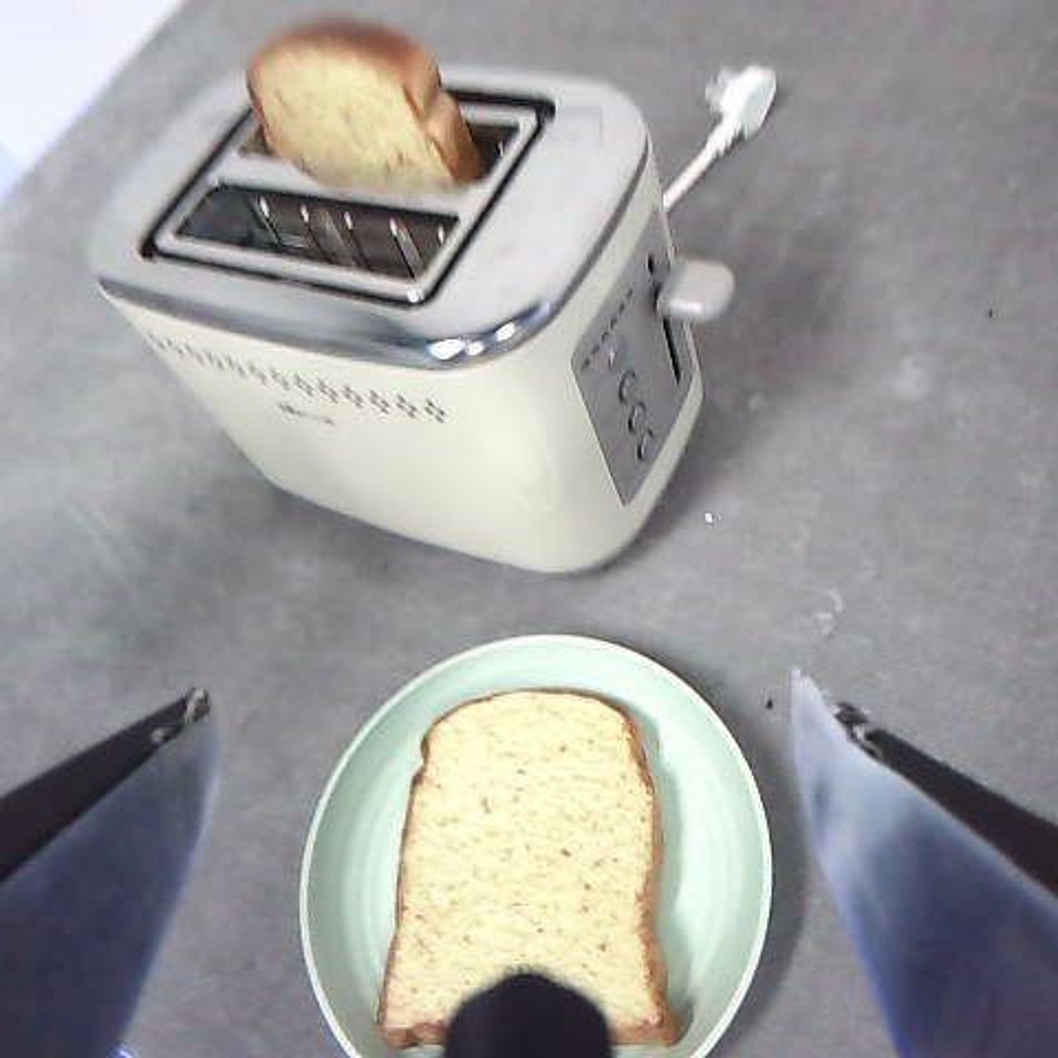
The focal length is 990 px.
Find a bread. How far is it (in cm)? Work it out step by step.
Position in the image: (530, 843)
Edges: (400, 868), (658, 866)
Size in the image = √((658 − 400)² + (868 − 866)²) = 258 px
Actual size ≈ 10.9 cm
Distance from the camera = focal length × actual size / size in the image = 990 × 10.9 / 258 = 41.8 cm
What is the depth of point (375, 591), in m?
0.539
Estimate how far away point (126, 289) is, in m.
0.441
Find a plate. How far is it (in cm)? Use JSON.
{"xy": [717, 871], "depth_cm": 40.4}
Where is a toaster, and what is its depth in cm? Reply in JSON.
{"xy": [461, 369], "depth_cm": 36.5}
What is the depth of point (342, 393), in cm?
41.2
